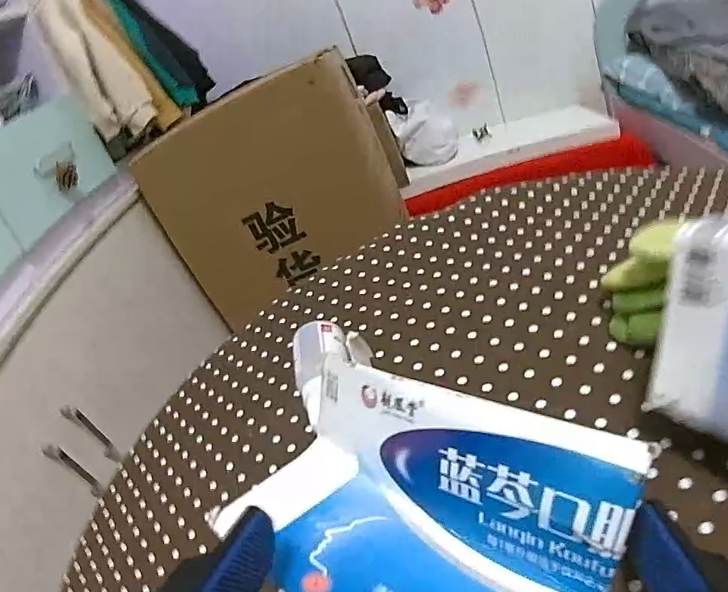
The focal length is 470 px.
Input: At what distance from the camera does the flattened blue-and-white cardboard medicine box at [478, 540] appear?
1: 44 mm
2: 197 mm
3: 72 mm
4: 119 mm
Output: 4
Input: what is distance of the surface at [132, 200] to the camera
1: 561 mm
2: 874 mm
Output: 2
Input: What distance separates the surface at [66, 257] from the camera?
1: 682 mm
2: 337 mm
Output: 1
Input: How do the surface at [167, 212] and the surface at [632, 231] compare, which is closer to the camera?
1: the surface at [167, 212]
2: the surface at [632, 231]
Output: 2
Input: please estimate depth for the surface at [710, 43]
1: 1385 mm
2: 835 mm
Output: 2
